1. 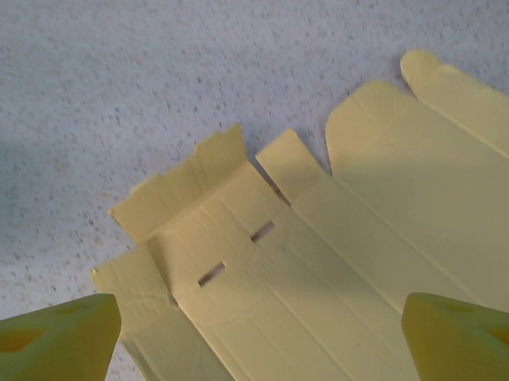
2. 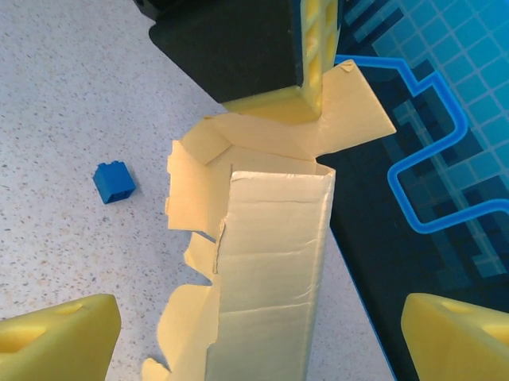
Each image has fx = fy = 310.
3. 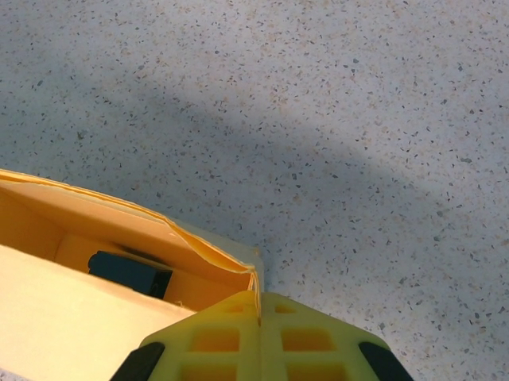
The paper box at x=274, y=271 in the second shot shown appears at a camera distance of 11.1 centimeters.
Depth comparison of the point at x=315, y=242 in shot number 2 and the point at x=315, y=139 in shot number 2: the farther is the point at x=315, y=139 in shot number 2.
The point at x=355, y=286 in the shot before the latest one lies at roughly 61.0 centimeters from the camera.
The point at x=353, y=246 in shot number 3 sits 20.7 centimeters from the camera.
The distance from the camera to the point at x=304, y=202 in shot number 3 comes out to 21.6 centimeters.
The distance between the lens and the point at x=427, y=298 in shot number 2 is 8.3 centimeters.
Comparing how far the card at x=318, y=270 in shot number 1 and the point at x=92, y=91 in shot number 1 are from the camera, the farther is the point at x=92, y=91 in shot number 1.
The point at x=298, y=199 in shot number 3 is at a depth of 21.7 centimeters.
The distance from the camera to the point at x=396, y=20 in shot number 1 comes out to 29.1 centimeters.
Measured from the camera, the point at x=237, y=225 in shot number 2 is 10.3 centimeters away.
